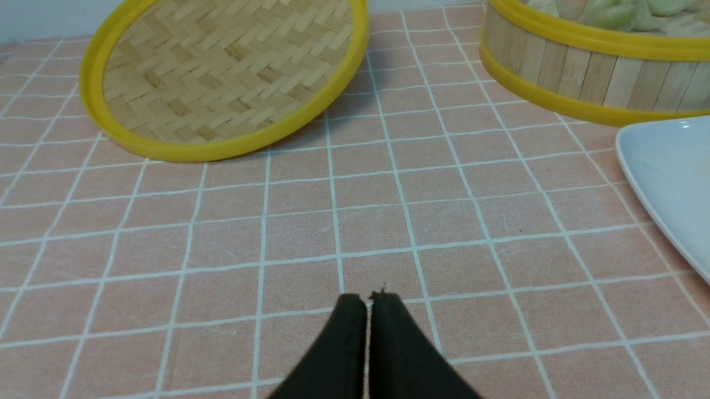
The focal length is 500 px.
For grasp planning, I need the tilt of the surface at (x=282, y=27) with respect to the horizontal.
35°
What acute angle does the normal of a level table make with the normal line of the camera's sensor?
48°
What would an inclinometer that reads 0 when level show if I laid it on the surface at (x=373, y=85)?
0°
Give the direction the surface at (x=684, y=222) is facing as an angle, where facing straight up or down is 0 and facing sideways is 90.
2°
